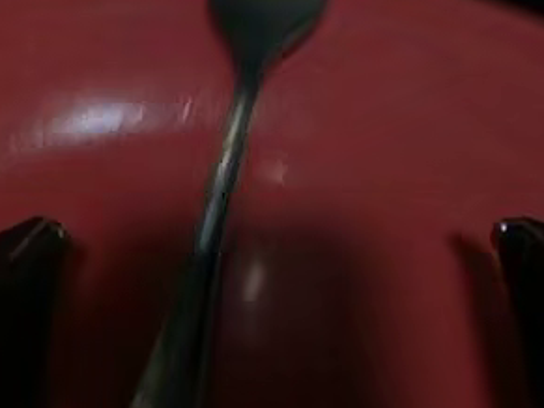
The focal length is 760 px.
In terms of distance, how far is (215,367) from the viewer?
0.369ft

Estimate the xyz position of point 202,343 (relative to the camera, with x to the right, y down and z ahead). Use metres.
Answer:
(-0.010, 0.019, 0.105)

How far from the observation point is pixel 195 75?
0.139 metres

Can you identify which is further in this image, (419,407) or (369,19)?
(369,19)

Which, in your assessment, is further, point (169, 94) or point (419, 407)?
point (169, 94)

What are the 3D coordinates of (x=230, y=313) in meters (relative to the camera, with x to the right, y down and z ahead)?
(-0.006, 0.017, 0.118)

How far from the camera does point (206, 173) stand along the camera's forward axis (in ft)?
0.432

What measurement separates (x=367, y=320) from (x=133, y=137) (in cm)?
5.2

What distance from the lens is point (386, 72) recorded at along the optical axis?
0.137 m

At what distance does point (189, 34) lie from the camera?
0.140 metres

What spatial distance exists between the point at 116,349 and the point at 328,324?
0.032 metres

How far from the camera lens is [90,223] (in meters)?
0.126

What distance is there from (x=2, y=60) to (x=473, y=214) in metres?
0.086

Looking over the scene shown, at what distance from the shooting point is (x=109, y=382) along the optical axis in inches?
4.36

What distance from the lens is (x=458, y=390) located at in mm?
113

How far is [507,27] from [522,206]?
3.7 centimetres

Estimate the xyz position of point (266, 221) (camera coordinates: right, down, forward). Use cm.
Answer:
(-0.1, 0.3, 12.7)

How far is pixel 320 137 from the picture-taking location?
13.3cm

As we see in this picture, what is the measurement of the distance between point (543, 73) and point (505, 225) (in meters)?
0.035

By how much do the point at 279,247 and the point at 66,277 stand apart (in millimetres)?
34

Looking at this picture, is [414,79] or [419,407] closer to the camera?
[419,407]
